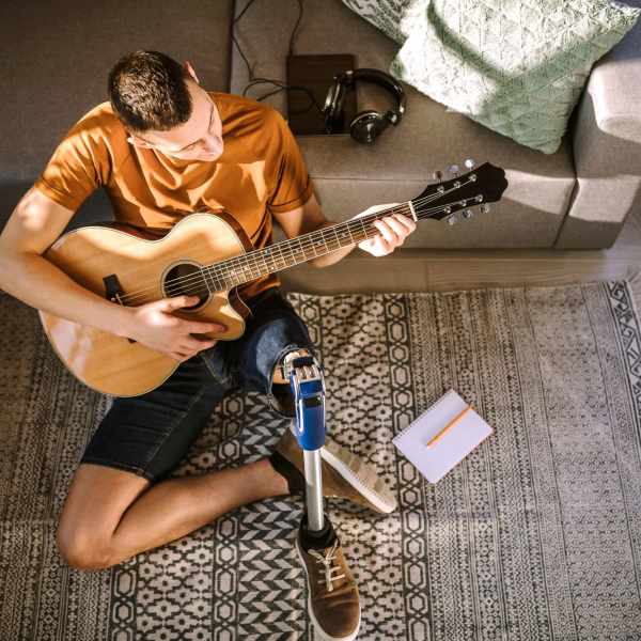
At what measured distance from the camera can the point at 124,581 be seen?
177 cm

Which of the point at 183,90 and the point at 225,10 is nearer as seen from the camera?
the point at 183,90

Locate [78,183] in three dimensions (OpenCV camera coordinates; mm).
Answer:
(-553, -313, 1514)

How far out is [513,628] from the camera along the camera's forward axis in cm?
174

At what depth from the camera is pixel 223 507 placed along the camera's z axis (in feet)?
5.81

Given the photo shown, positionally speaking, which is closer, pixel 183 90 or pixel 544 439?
pixel 183 90

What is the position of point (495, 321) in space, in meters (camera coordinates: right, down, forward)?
(0.54, 0.00, 2.06)

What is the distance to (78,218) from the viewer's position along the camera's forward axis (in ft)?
6.24

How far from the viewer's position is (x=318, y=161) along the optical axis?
6.04 feet

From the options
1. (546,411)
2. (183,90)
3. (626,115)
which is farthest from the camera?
(546,411)

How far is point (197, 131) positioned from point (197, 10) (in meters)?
0.97

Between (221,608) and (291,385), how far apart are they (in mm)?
793

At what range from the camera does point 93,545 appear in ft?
5.45

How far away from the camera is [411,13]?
6.02ft

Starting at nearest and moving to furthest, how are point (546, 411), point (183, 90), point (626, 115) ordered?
point (183, 90), point (626, 115), point (546, 411)

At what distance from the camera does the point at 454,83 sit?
1.79 meters

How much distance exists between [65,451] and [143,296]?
619 mm

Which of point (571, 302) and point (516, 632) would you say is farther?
point (571, 302)

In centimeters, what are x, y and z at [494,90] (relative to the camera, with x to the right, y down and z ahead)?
(46, -61, 175)

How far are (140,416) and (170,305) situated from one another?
33 cm

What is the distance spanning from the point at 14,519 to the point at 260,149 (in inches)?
48.3

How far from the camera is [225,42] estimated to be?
2.07 m

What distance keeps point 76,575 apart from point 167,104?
127 centimetres
